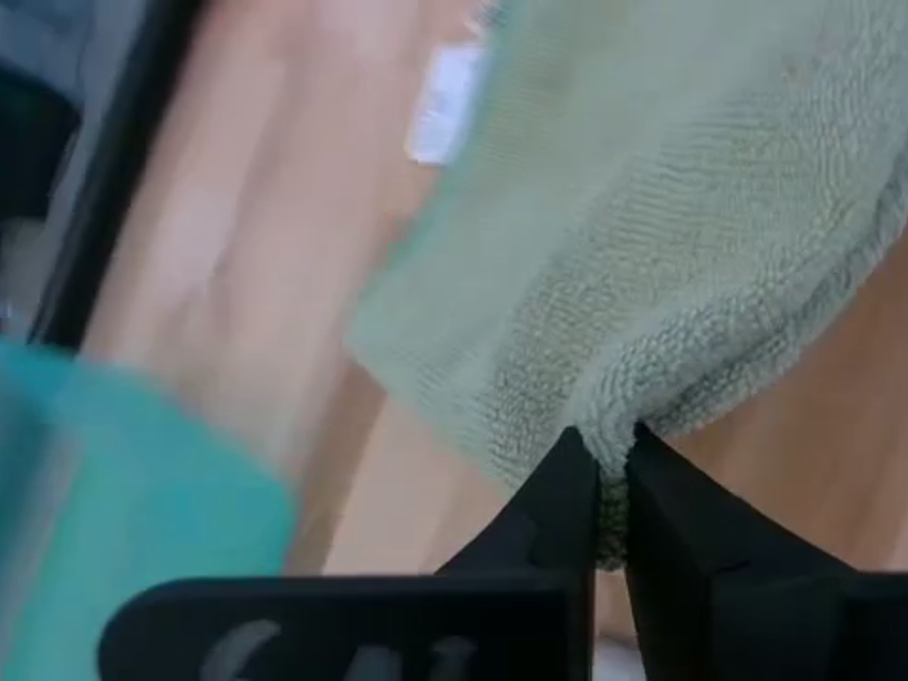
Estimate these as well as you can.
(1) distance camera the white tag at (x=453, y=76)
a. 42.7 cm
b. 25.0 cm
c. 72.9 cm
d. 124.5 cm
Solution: b
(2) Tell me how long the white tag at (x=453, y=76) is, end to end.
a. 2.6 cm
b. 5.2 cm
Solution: b
